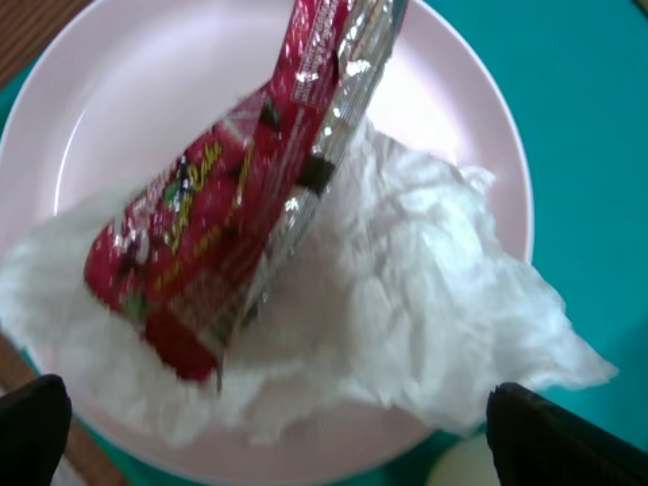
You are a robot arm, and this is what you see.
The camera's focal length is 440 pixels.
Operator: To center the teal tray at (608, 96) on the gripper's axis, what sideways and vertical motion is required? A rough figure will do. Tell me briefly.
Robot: Move the gripper 12 centimeters right and 5 centimeters up.
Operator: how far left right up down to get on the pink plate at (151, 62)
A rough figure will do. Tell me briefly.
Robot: 5 centimeters left and 6 centimeters up, then it's aligned.
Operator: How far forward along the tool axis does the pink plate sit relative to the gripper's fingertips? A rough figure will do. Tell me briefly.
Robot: About 10 centimeters.
